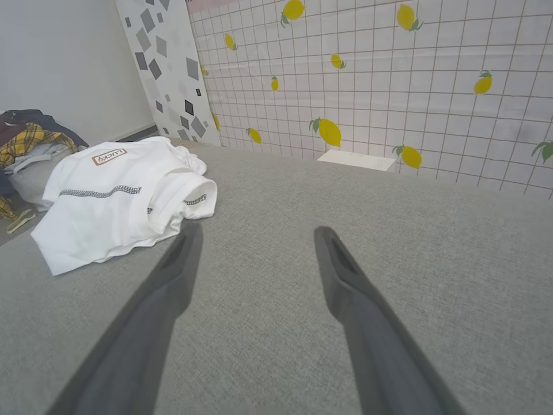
Q1. How far away from the viewer does the spot at (x=497, y=136) sit?
A1. 67.4 centimeters

Q2. For this image, is the spot at (x=150, y=151) less than 30 centimeters away from the camera? Write 1 for yes and 0 for no.
A2. 0

Q3. Work out which of the spot at (x=349, y=168) and the spot at (x=180, y=15) is closer to the camera.
A3. the spot at (x=349, y=168)

Q4. which one is more distant the spot at (x=542, y=74) or the spot at (x=477, y=217)
A4. the spot at (x=542, y=74)

Q5. How far from the camera would you say the spot at (x=222, y=127) is?
A5. 122.9 centimeters

Q6. Let me check the distance from the spot at (x=150, y=151) to the spot at (x=542, y=74).
A6. 73.8 centimeters

